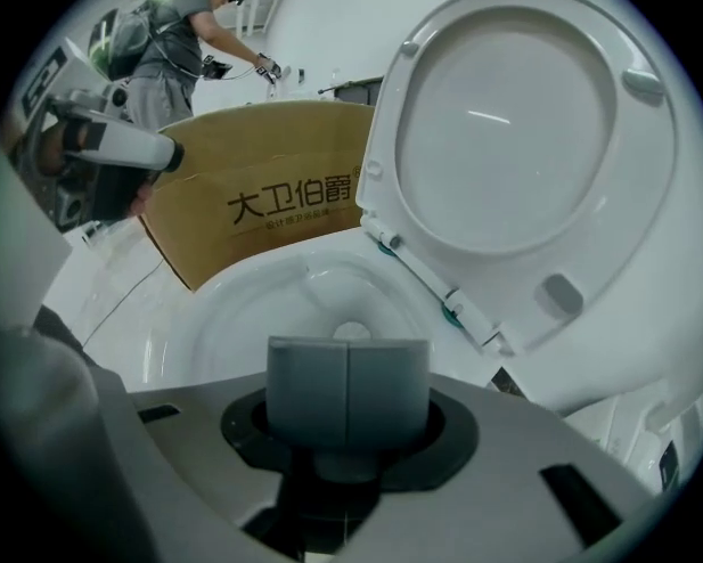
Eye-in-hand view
The range from the camera to the surface at [501, 270] is 14.1 centimetres.
The distance between the lens and the surface at [259, 317] is 30.2 centimetres.
Taking the surface at [458, 155] as the reference, the surface at [434, 196] is farther away by 4.4 centimetres.
The surface at [446, 169] and the surface at [499, 318] are 18.6 centimetres apart.
